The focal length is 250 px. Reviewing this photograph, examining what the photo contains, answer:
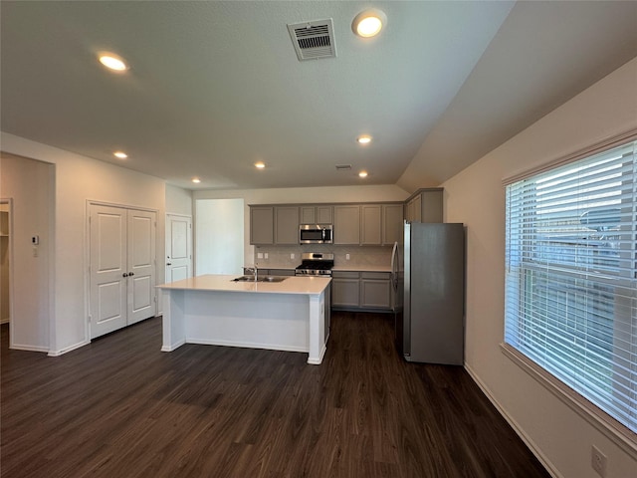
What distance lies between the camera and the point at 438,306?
3.04 meters

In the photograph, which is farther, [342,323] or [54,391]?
[342,323]

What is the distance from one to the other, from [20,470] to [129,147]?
10.3ft

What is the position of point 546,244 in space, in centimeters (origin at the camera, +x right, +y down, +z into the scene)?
(163, 4, 179)

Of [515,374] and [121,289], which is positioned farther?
[121,289]

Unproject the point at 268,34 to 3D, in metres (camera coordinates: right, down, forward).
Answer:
(-0.28, -1.13, 1.38)

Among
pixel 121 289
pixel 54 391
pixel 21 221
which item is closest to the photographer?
pixel 54 391

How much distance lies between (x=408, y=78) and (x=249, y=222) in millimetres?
4741

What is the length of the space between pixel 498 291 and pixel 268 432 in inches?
91.7

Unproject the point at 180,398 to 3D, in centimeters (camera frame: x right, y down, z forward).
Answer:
(-130, 151, 236)

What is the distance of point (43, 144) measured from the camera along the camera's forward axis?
3092 mm

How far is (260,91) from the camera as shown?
1.92 metres

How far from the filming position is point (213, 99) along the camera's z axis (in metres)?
2.03

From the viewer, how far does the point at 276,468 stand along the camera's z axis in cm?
166

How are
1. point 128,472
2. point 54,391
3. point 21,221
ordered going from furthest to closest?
point 21,221 → point 54,391 → point 128,472

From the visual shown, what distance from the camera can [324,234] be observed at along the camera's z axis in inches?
210

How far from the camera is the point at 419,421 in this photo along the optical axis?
2.09 m

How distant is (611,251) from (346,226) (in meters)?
4.13

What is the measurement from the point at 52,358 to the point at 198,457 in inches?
115

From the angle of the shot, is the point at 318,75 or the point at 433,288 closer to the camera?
the point at 318,75

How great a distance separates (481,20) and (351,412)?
9.28 ft

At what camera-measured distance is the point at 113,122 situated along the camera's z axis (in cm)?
250

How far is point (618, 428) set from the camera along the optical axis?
4.07 ft
